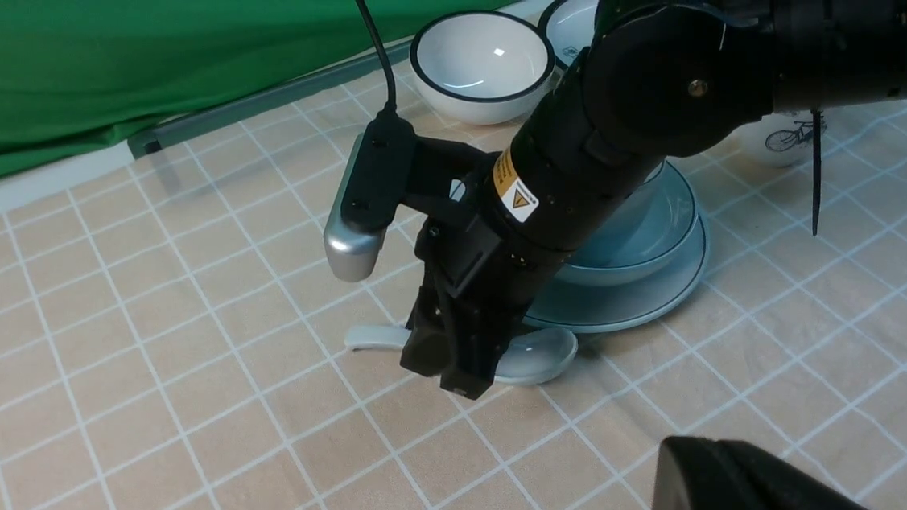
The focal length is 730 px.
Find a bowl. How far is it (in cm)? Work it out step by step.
Location: (480, 51)
Edge pixels: (412, 67), (553, 67)
Size in pixels = 553 − 412 = 141 px
Actual size ≈ 10.8 cm
Distance from the camera = focal length × actual size / size in pixels = 730 × 10.8 / 141 = 55.9 cm
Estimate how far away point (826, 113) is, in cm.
59.3
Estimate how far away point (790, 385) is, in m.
0.43
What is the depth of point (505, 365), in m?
0.41
